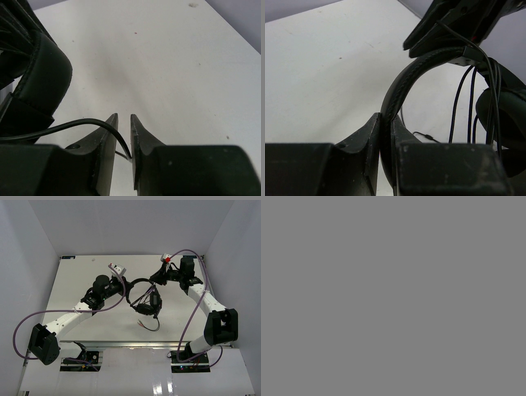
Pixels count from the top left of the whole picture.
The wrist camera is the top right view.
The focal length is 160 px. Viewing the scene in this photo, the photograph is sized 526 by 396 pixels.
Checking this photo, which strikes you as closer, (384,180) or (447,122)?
(384,180)

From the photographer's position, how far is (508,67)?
599mm

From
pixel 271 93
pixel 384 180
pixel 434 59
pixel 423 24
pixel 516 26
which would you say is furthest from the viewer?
pixel 516 26

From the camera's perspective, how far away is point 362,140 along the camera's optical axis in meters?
0.086

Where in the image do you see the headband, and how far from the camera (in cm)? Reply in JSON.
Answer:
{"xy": [399, 85], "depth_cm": 12.8}

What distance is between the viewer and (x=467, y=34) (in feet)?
0.640

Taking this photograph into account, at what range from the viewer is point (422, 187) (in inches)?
1.24

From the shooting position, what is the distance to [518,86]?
0.166 meters

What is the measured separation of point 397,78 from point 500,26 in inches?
23.68

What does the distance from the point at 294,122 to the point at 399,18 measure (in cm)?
51.4

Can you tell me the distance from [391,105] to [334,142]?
0.916 ft

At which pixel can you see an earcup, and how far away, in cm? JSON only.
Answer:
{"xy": [505, 118], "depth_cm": 17.6}

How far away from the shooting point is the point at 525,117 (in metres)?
0.153

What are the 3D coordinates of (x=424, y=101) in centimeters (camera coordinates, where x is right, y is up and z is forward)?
(9.4, -0.4, 46.6)

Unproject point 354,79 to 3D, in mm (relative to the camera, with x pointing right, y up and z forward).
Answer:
(-105, 54, 442)

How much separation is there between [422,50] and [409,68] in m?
0.088

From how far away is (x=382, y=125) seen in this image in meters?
0.124

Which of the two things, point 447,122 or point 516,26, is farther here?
point 516,26

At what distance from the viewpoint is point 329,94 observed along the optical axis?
0.405 metres
